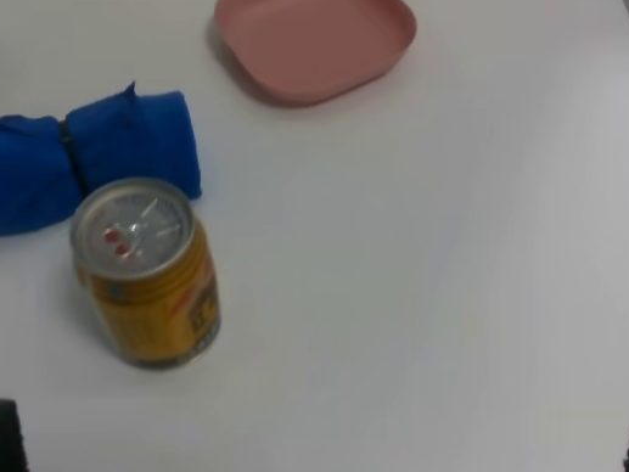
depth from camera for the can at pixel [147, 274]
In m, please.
0.344 m
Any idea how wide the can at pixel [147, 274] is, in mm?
63 mm
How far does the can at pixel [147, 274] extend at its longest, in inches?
4.1 in
